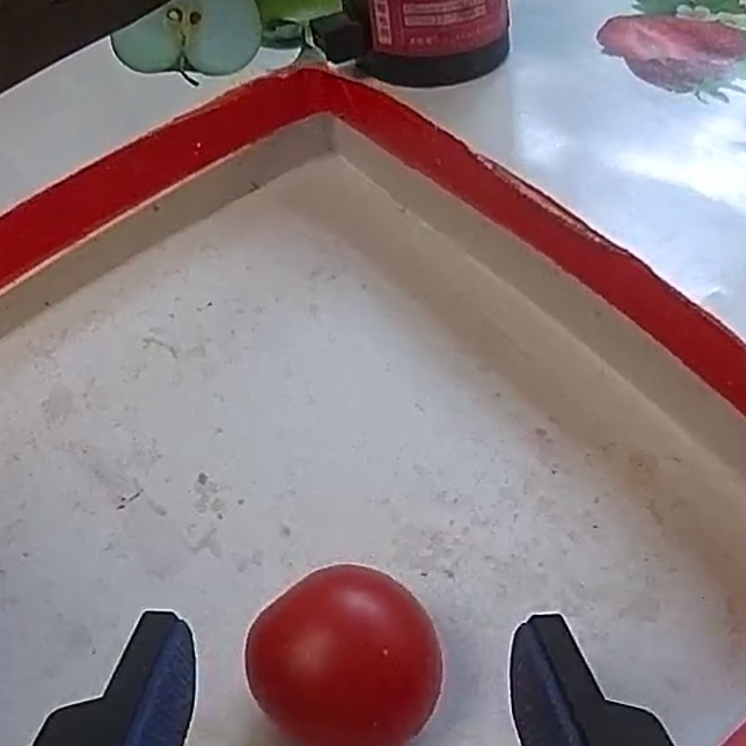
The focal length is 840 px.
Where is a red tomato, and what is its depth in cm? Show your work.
Pixel: (343, 662)
Endpoints: (289, 587), (405, 741)
Span in pixels = sqrt((405 - 289)^2 + (741 - 587)^2) = 193 px
Actual span ≈ 3.2 cm
Distance = focal length * actual span / span in pixels = 840 * 3.2 / 193 = 13.9 cm
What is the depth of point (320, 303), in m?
0.209
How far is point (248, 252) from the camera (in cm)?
22.6
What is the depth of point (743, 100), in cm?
24.3
